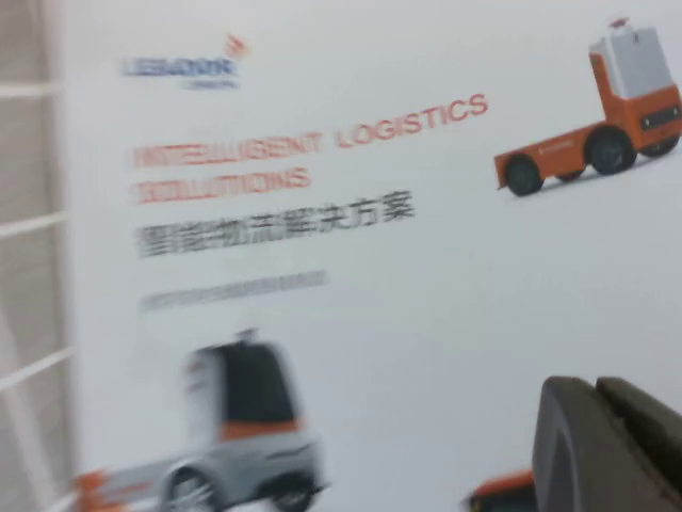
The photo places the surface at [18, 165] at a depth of twenty-two centimetres.
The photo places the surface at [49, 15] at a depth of twenty-four centimetres.
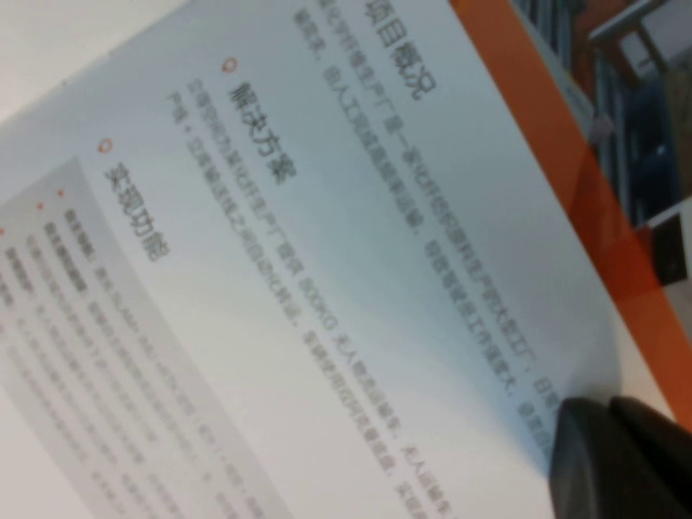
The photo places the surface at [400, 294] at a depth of twelve centimetres.
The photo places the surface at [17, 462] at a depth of fourteen centimetres.
